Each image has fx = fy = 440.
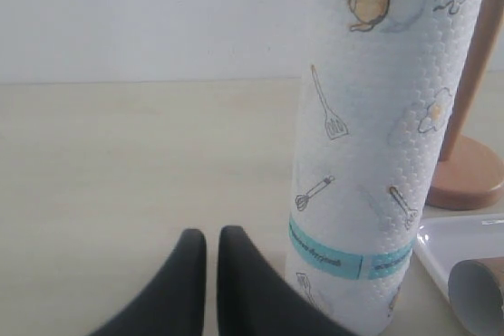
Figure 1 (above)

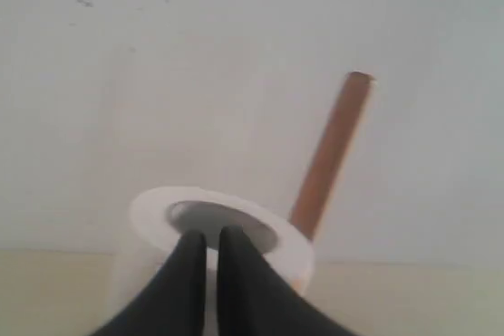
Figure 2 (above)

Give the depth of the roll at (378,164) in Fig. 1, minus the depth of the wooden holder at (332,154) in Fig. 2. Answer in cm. -12.1 centimetres.
